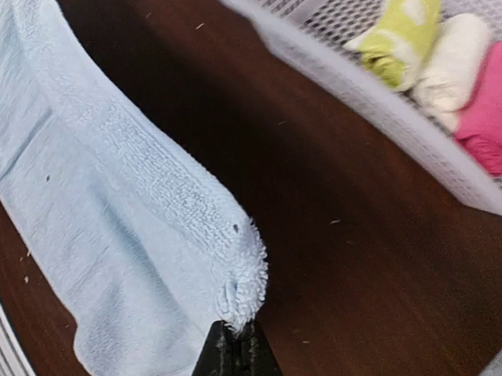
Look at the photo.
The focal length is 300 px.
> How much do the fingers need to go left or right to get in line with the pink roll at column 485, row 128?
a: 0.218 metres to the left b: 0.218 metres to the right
b
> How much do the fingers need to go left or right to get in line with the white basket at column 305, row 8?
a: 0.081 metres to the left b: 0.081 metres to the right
b
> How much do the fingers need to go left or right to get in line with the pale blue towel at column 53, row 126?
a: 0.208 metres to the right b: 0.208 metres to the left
b
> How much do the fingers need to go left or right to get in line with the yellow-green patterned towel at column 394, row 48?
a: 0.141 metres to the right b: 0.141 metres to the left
a
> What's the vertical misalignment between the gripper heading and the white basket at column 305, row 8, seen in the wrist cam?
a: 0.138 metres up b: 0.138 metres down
a
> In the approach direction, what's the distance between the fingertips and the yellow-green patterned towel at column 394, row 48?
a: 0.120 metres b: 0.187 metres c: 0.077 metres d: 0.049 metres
b
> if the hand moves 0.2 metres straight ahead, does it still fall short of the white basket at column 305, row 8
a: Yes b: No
a
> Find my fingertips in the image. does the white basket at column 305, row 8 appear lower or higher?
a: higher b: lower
a
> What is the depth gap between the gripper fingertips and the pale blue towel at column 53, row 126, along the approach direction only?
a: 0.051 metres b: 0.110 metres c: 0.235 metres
c
